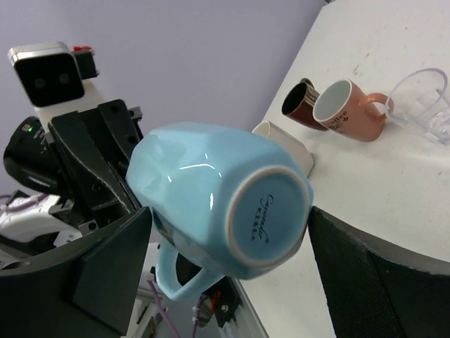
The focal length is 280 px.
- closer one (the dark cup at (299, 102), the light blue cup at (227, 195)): light blue cup
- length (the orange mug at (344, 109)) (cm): 9.7
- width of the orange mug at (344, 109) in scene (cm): 6.5
